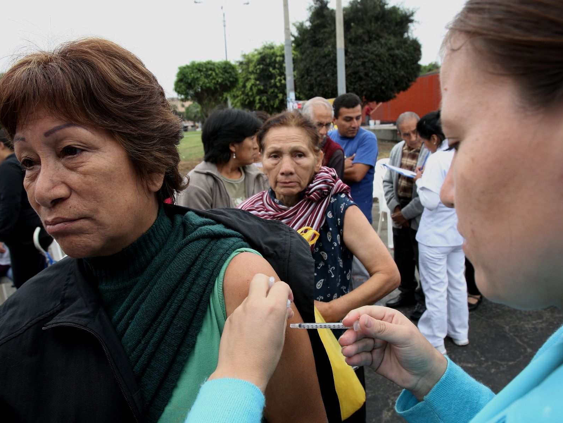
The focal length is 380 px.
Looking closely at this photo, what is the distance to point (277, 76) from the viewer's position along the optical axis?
997 inches

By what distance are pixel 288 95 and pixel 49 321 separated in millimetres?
10663

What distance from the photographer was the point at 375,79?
21.1 meters

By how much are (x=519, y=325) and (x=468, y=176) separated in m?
3.96

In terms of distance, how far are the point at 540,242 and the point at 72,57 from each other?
1217 millimetres

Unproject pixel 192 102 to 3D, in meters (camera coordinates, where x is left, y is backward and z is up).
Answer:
(8.80, -37.29, 10.78)

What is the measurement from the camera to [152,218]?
4.17 feet

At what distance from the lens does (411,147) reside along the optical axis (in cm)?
461

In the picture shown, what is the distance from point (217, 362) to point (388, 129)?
24867mm

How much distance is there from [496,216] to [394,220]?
3737 mm

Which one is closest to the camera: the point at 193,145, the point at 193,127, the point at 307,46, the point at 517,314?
the point at 517,314

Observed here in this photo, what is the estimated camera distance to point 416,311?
4.14 metres

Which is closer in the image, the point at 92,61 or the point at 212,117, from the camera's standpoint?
the point at 92,61

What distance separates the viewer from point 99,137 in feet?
3.60

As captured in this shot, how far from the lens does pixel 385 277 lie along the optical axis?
2.05 m

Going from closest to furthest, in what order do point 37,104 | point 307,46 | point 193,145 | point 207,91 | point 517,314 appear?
point 37,104, point 517,314, point 307,46, point 193,145, point 207,91

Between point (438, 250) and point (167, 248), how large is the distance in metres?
2.85

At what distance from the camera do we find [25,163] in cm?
116

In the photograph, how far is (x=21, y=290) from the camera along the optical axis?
4.15ft

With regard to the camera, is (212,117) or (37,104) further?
(212,117)

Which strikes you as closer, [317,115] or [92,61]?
[92,61]

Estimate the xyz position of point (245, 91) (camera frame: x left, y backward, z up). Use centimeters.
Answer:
(258, -2731, 863)

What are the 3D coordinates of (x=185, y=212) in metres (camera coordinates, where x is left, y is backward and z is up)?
(0.36, -1.40, 0.00)
